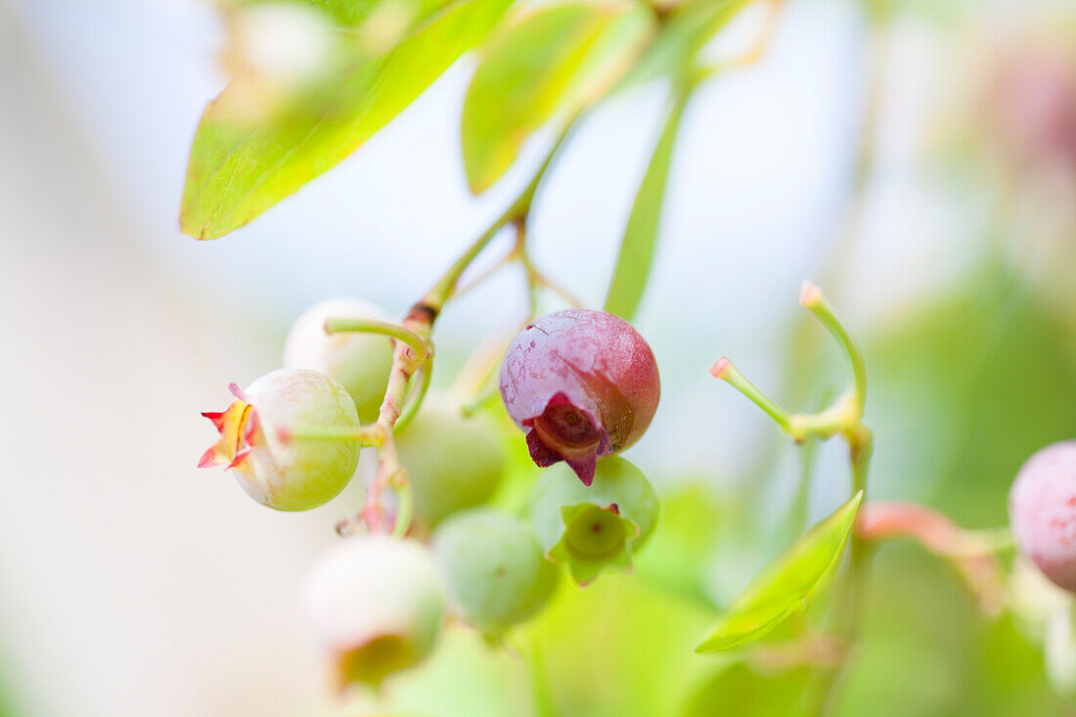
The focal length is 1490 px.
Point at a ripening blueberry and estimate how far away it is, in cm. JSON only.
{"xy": [580, 386], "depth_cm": 11.0}
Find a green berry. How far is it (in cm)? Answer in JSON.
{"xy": [276, 446], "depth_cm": 10.8}
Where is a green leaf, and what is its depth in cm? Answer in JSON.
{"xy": [644, 224], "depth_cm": 13.6}
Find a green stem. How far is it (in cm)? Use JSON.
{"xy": [495, 227], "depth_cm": 12.5}
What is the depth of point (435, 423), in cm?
13.2
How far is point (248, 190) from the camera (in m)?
0.122
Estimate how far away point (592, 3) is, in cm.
16.0
